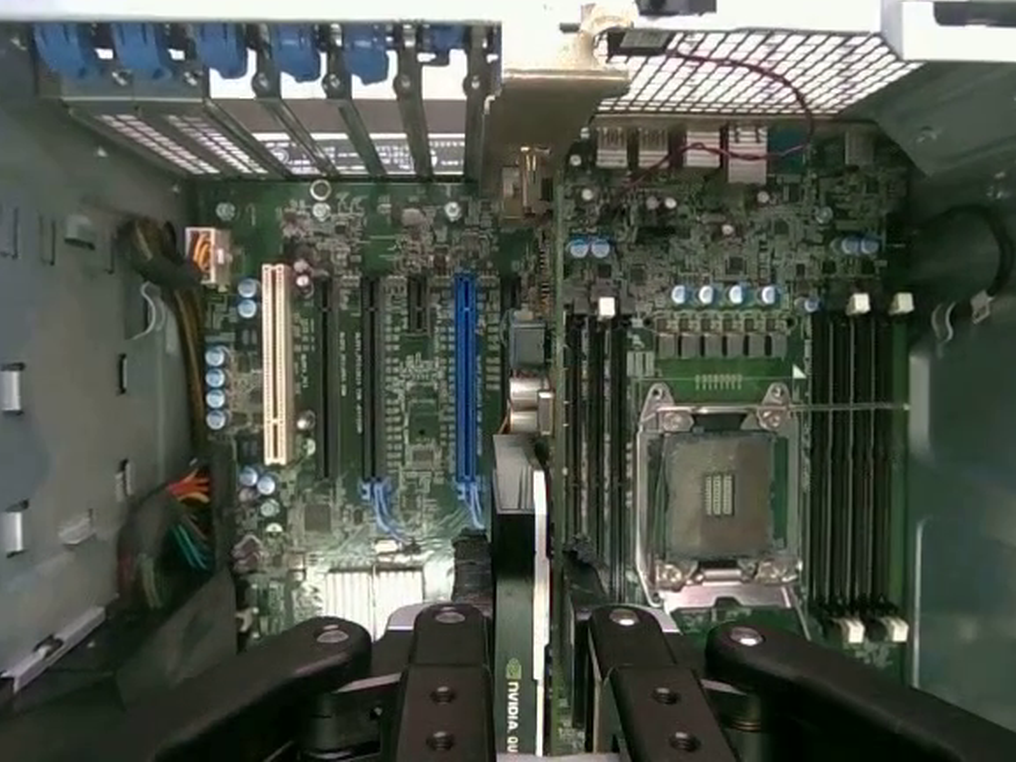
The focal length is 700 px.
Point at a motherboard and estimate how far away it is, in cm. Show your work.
Position in the image: (624, 388)
Endpoints: (234, 475), (904, 406)
Span in the image = sqrt((904 - 234)^2 + (475 - 406)^2) = 674 px
Actual span ≈ 30.4 cm
Distance from the camera = focal length * actual span / span in the image = 700 * 30.4 / 674 = 31.6 cm
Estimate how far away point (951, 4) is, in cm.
18.2
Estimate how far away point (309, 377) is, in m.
0.31
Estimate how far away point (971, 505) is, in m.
0.28
